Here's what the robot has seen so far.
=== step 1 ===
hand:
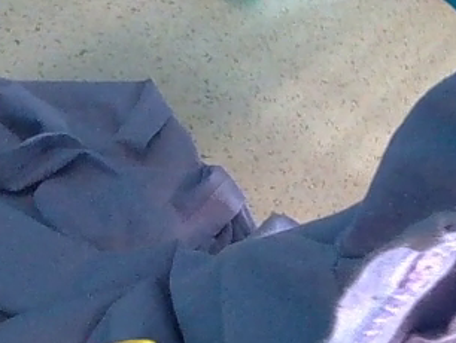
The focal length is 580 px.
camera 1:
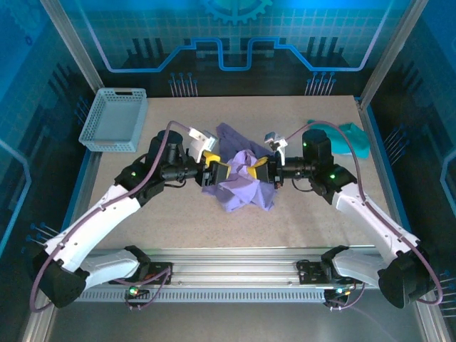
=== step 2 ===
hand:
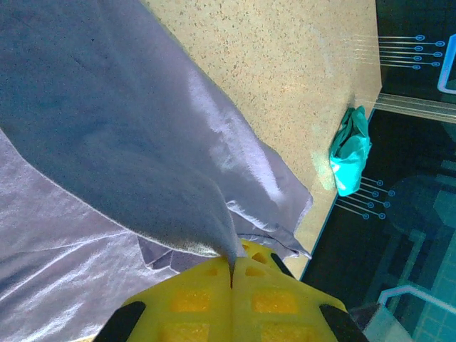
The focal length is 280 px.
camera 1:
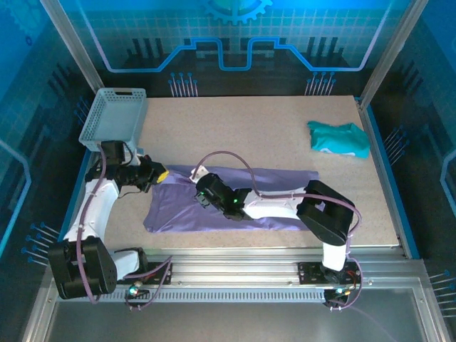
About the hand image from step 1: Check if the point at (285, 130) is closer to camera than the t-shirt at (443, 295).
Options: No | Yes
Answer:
No
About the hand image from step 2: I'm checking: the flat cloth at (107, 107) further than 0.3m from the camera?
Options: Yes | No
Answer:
No
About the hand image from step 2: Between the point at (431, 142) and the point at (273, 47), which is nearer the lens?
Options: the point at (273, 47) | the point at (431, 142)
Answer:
the point at (273, 47)
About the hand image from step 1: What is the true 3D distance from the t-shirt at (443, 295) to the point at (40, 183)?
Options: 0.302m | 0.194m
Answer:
0.302m
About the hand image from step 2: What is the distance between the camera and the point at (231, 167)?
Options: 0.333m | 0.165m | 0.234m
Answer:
0.333m
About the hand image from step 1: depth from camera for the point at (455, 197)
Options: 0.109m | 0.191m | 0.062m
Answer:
0.109m
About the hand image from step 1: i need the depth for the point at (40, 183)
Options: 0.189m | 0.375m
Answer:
0.375m
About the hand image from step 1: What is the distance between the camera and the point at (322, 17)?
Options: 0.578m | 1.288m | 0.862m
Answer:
0.578m
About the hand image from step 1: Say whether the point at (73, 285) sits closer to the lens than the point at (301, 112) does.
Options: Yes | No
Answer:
Yes
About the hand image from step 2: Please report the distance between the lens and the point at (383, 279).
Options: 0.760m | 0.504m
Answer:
0.760m
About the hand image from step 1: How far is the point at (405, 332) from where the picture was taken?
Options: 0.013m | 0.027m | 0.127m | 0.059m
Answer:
0.127m
